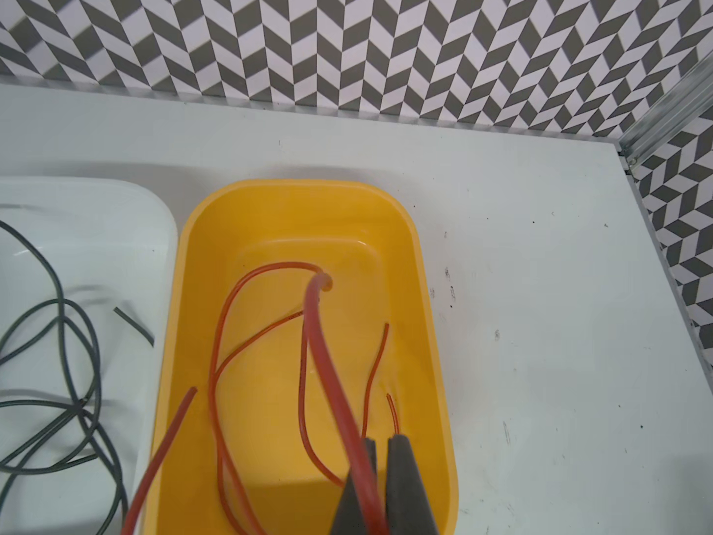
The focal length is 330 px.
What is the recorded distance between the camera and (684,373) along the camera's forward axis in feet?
0.95

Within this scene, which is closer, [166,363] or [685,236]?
[166,363]

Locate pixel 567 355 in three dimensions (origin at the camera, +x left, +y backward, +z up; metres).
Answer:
(-0.191, -0.291, -0.074)

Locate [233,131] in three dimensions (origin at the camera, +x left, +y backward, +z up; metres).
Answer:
(0.132, -0.361, 0.138)

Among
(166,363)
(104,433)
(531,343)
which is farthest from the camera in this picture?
(531,343)

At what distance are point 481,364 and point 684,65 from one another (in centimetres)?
39.7

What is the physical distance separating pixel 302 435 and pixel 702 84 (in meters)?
0.53

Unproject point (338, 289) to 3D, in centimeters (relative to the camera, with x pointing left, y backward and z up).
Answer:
(1.4, -29.8, -1.9)

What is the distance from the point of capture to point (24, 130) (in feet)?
1.11

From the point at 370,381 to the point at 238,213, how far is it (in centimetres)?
16.7

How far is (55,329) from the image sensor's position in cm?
25.9

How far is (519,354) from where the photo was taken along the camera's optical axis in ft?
0.95

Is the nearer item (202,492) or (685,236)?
(202,492)

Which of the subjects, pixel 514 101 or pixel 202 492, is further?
pixel 514 101

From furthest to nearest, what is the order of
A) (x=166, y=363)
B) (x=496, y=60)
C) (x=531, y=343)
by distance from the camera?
1. (x=496, y=60)
2. (x=531, y=343)
3. (x=166, y=363)

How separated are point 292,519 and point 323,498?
2.3 cm

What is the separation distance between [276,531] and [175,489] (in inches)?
3.04

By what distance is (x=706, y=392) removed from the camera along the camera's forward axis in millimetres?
280

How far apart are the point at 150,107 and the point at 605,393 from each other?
20.40 inches

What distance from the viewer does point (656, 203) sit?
0.41 metres

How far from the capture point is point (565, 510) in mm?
238

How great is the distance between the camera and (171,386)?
0.646 feet

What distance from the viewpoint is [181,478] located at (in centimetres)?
19.6
